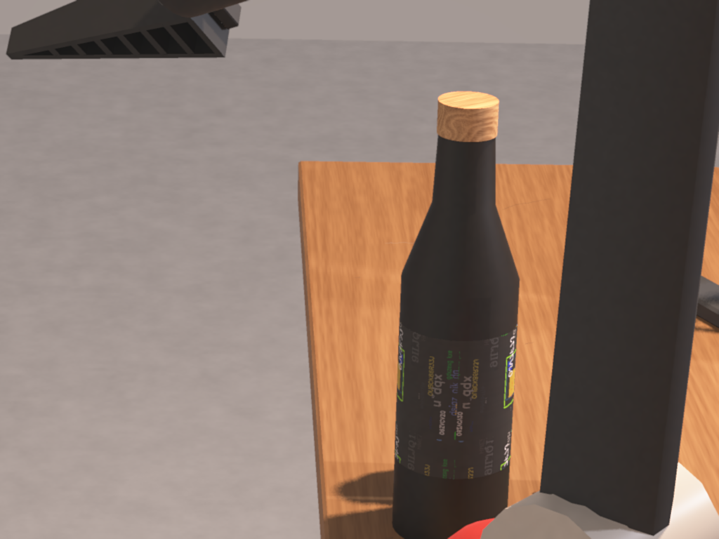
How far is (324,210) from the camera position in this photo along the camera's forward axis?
6.122 feet

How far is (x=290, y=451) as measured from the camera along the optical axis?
3.742 metres

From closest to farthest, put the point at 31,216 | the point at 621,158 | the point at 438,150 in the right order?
the point at 621,158 → the point at 438,150 → the point at 31,216

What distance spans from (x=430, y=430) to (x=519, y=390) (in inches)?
9.11

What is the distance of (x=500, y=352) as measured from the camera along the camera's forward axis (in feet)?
4.376

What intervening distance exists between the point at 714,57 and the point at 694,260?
0.236ft

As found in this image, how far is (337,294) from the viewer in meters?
1.709

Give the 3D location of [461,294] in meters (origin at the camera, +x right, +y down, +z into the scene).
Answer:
(0.050, 0.012, 1.315)

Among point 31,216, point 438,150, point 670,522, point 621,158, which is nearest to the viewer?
point 621,158

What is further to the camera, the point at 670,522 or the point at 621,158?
the point at 670,522

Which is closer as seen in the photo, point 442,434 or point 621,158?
point 621,158

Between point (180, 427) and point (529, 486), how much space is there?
2.401 metres

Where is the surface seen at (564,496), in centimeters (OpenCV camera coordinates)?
(7.1, 7.9, 92.2)

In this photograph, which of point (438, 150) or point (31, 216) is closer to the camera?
point (438, 150)

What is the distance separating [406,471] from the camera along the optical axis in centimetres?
136.0

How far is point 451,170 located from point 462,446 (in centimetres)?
14.1

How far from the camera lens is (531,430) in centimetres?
151.0

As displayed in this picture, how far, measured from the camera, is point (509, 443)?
53.69 inches

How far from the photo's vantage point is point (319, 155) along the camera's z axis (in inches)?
198.82

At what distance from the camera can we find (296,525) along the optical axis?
351.7cm

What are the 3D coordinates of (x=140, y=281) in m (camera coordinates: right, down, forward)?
(-0.359, 0.020, 4.372)

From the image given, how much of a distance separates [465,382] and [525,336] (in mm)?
323

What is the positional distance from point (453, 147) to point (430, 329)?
9.3 cm
